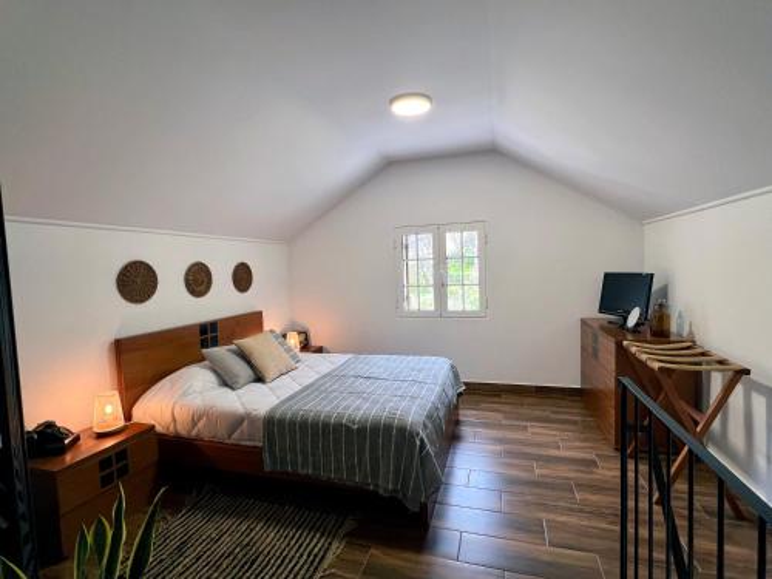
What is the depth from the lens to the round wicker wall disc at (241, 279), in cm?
403.1
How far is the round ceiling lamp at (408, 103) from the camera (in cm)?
274.8
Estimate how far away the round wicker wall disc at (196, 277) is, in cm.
343.7
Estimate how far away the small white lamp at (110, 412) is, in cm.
237.7
